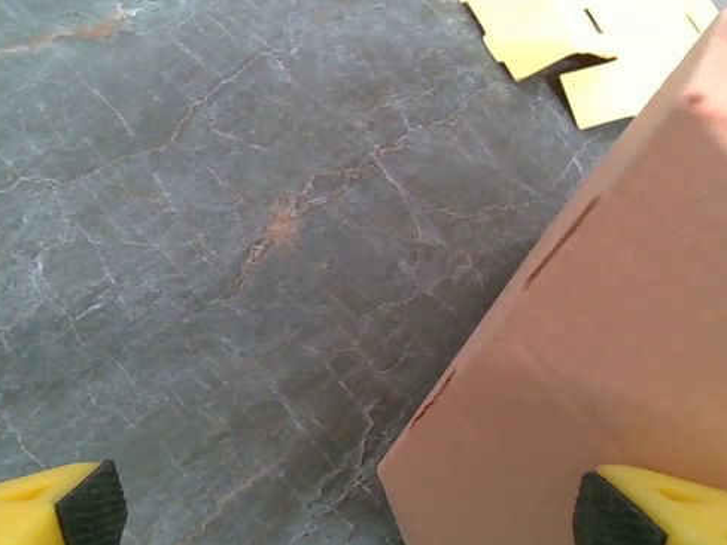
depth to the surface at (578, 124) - 14 in
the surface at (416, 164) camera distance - 10 in
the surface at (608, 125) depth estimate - 15 in
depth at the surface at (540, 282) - 4 in
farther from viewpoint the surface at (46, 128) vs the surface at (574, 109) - the surface at (574, 109)
